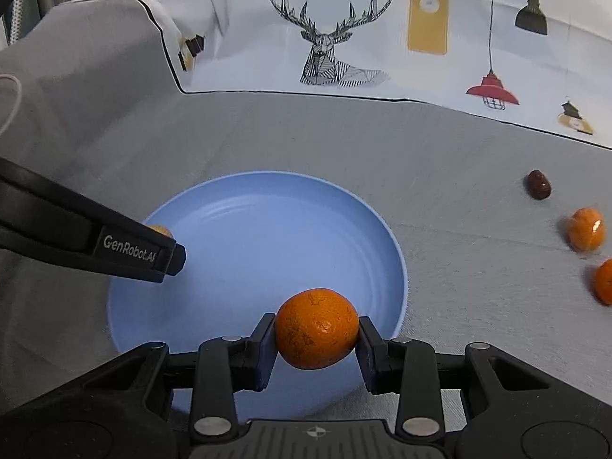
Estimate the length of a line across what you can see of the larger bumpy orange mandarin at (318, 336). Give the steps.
Actual size: about 2.9 cm
Edges: (306, 290), (326, 367)
Apparent size = sqrt((326 - 306)^2 + (367 - 290)^2) = 80 px
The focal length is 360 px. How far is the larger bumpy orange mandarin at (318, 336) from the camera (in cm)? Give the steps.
Distance from the camera = focal length * actual size / apparent size = 360 * 2.9 / 80 = 13.1 cm
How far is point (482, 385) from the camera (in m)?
0.069
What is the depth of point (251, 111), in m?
0.406
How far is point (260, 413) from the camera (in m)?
0.172
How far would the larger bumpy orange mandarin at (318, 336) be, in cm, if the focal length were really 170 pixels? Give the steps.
Distance from the camera = focal length * actual size / apparent size = 170 * 2.9 / 80 = 6.2 cm
